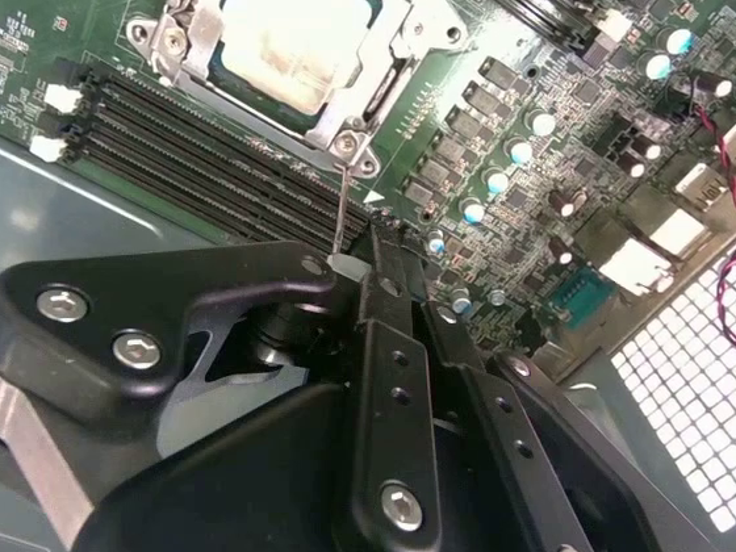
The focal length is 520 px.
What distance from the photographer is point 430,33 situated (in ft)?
0.58

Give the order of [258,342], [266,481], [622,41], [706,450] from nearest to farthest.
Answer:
[266,481] → [258,342] → [706,450] → [622,41]

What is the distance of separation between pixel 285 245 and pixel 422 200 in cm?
10.4

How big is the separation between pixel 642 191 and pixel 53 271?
20.6 centimetres

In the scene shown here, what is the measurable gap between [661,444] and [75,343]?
0.586ft

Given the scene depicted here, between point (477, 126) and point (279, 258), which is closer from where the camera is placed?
point (279, 258)

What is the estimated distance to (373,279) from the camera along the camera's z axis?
121 mm

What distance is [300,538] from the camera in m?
0.06

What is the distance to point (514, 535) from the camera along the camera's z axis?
69mm

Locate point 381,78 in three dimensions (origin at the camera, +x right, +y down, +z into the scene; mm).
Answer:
(5, -69, 183)

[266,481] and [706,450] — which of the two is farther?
[706,450]

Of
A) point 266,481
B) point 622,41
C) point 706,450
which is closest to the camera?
point 266,481

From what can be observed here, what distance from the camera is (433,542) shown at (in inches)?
2.38

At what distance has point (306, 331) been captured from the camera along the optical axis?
0.357 feet

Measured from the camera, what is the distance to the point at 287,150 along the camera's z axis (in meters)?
0.20

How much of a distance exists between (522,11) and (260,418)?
0.17m

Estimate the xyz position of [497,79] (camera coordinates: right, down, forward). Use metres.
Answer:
(0.045, -0.068, 0.182)

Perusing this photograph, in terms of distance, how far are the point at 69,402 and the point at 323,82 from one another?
0.15m

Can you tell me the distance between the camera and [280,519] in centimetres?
6.1

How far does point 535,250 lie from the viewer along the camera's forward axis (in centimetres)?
22.5

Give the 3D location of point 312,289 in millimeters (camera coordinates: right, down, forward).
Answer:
(-11, 3, 105)

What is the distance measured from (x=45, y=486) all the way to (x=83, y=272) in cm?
3.0

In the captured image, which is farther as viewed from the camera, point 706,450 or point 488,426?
point 706,450
